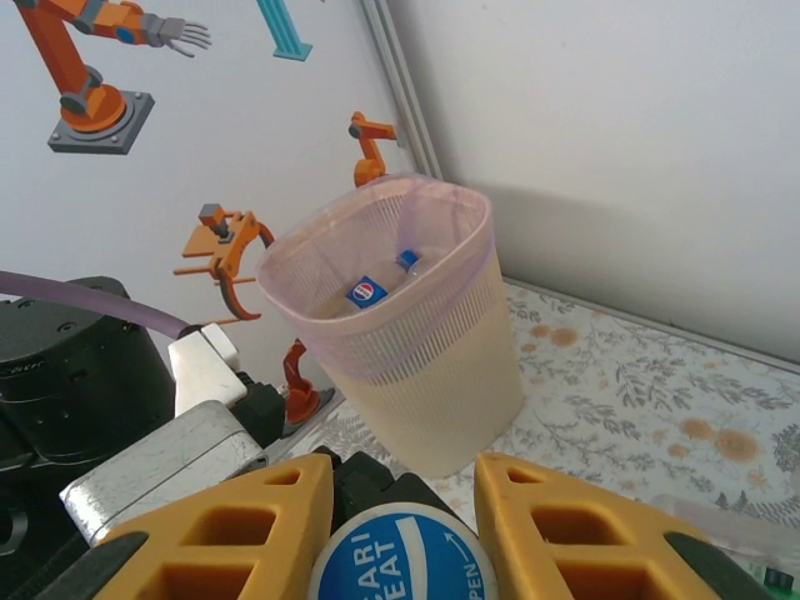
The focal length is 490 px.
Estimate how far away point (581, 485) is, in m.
0.08
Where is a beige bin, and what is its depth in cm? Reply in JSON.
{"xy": [423, 361], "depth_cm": 51.4}
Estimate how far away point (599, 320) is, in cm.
74.9
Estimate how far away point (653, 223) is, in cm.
66.6
